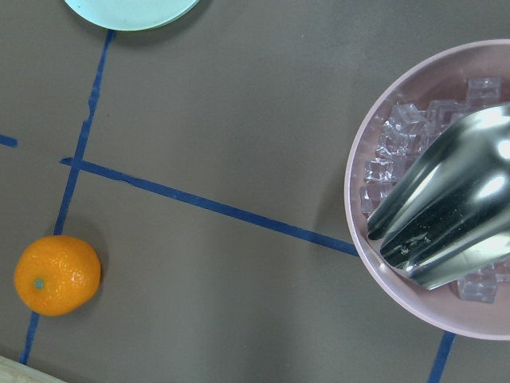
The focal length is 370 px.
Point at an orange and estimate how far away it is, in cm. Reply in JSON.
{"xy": [57, 273], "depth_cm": 34.3}
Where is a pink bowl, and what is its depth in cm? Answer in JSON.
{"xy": [438, 79], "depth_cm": 28.2}
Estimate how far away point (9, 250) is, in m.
0.402
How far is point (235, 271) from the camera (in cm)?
36.9
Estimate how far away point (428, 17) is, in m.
0.340
